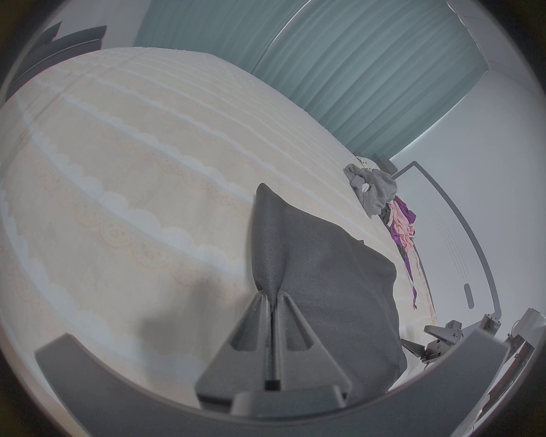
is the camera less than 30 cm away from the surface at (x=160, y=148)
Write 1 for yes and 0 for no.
1

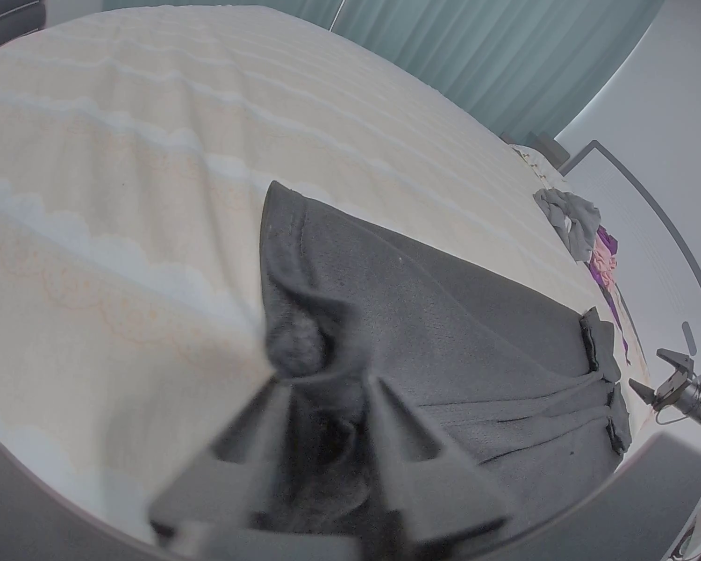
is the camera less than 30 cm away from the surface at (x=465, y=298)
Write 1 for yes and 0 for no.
1

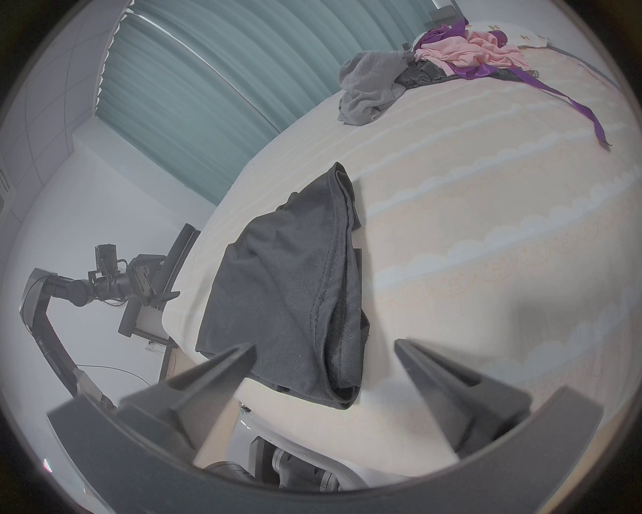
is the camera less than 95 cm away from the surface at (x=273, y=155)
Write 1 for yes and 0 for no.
1

